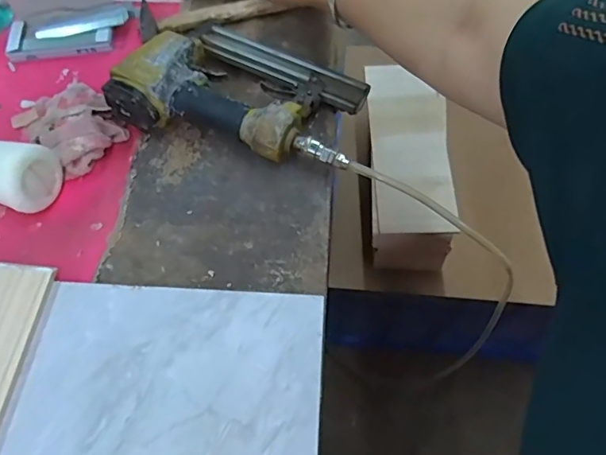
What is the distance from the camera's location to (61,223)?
477 mm

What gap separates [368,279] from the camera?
0.716 m

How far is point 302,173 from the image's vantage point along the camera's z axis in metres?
0.488

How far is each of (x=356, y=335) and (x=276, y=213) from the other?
2.078ft

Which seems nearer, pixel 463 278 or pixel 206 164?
pixel 206 164

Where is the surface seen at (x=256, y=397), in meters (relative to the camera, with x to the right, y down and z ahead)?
(-0.037, 0.135, 0.382)

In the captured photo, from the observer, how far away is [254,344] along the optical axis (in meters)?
0.402

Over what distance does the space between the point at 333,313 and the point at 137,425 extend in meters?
0.695

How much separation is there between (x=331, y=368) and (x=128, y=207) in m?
0.702

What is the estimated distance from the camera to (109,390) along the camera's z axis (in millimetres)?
386

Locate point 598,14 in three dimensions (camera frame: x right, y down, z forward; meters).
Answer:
(0.133, -0.096, 0.215)

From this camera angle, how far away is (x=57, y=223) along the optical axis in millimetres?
477

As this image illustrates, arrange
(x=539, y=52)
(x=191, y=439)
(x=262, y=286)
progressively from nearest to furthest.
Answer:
(x=539, y=52) → (x=191, y=439) → (x=262, y=286)

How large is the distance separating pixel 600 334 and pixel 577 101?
10.3cm

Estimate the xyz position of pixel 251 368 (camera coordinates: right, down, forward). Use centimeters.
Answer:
(-4.2, 11.5, 39.2)

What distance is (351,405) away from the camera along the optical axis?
1.039 m

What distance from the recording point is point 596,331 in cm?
19.2

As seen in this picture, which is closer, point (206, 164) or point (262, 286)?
point (262, 286)

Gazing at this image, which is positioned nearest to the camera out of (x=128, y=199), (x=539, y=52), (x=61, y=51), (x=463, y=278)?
(x=539, y=52)

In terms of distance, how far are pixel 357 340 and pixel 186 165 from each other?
0.662 meters

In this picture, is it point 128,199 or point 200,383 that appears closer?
point 200,383

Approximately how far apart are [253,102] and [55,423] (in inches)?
14.40

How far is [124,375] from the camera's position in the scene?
0.392m
